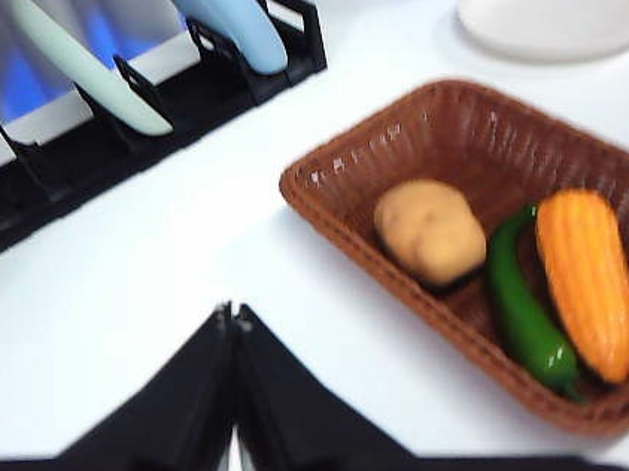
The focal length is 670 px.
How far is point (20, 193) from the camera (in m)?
0.67
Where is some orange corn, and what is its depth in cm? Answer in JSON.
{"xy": [590, 283], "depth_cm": 39.8}
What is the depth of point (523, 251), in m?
0.47
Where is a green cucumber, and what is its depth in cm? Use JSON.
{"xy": [523, 312], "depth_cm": 41.0}
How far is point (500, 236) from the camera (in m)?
0.47
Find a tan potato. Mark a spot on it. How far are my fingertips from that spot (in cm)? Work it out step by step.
Where the fingertips would meet: at (233, 327), depth ≈ 13.3 cm
Tan potato: at (430, 228), depth ≈ 44.3 cm
Ahead = object depth − fingertip depth = 44.3 − 13.3 = 31.0 cm
Right of the fingertips ≈ 12.9 cm
Down from the fingertips ≈ -0.2 cm
Total distance = √(ahead² + right² + down²) = √(31.0² + 12.9² + (-0.2)²) = 33.6 cm
